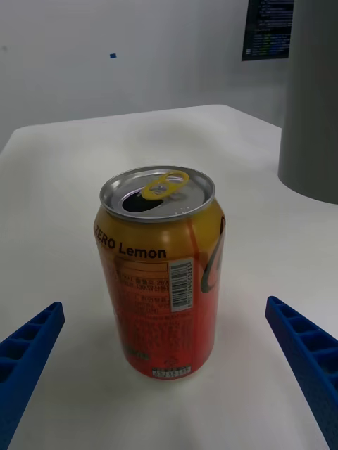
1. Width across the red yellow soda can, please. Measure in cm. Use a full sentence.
The breadth of the red yellow soda can is about 5.8 cm.
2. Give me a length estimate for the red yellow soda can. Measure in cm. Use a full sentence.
Physically, the red yellow soda can is about 12.8 cm in length.
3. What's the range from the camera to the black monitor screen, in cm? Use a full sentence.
The estimated depth of the black monitor screen from the camera is 119.8 cm.
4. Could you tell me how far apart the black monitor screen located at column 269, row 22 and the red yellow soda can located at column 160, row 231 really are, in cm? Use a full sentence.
A straight line from the black monitor screen located at column 269, row 22 to the red yellow soda can located at column 160, row 231 would be 148.0 cm long.
